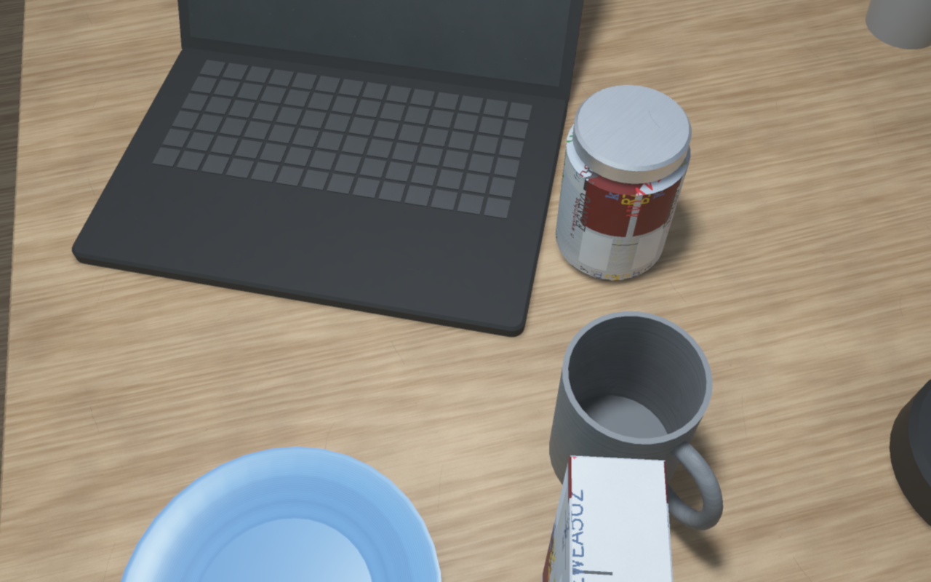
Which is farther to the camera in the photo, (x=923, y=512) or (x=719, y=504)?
(x=923, y=512)

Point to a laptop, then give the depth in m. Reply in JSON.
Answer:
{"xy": [350, 156], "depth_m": 0.637}

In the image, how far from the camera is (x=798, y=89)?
0.688 metres

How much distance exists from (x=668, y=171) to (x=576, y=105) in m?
0.194

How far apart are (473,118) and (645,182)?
0.634 ft

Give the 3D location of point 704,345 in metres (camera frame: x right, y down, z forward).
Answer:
(0.154, 0.035, 0.562)

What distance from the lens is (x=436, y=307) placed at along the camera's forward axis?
0.566m

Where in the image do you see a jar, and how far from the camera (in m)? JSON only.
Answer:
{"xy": [621, 180], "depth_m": 0.504}

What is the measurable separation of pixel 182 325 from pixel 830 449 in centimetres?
41.6

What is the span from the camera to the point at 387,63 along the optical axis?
680 mm

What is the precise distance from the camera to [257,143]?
645 millimetres

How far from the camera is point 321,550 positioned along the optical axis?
1.604 ft

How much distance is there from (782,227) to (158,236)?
0.436 metres

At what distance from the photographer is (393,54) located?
0.675 meters

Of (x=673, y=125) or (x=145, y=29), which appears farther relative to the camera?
(x=145, y=29)

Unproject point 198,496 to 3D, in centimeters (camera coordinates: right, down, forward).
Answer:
(-15.2, 11.7, 49.4)

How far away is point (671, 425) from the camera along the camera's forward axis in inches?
20.22

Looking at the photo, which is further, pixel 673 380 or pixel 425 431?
pixel 425 431

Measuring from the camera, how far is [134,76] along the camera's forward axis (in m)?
0.704
